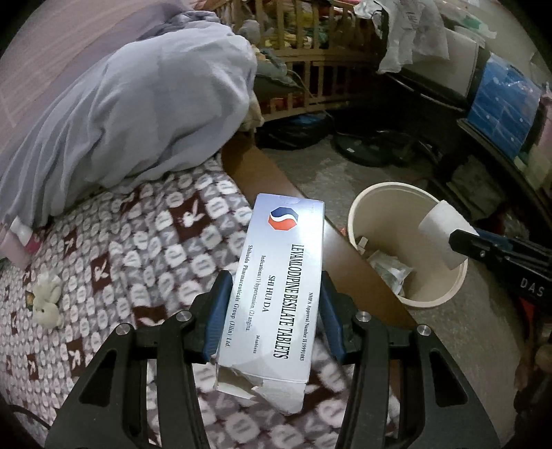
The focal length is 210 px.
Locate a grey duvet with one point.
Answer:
(138,104)

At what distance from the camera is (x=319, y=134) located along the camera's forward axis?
1058 millimetres

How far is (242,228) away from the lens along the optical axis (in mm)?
233

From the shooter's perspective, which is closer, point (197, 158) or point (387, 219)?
point (197, 158)

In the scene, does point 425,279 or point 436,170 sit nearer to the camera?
point 425,279

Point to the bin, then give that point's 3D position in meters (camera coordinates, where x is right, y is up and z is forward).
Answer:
(380, 214), at (0.248, 0.026, 0.450)

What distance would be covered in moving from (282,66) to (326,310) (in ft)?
2.975

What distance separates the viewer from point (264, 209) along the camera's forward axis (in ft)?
0.427

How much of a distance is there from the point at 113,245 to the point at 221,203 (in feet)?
0.559

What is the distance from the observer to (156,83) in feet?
0.624

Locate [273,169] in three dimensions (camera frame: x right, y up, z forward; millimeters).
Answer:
(1, 82, 307)

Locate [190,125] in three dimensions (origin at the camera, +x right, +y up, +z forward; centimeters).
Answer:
(-11.2, 13.6, 25.0)

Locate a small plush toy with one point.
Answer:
[46, 304]

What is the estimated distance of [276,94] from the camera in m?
0.374

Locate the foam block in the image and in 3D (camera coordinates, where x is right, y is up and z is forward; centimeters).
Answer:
(442, 235), at (14.4, -0.8, 14.0)

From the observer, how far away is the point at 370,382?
45 millimetres

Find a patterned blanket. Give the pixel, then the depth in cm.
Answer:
[138,249], 23.8 cm

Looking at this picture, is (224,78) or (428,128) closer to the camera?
(224,78)

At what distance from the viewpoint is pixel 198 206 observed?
0.257m

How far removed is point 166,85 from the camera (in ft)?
0.652

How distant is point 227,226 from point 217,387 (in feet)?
0.573

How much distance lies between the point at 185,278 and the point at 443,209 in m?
0.264

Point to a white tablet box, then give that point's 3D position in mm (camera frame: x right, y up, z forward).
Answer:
[279,287], at (3, -30, 102)
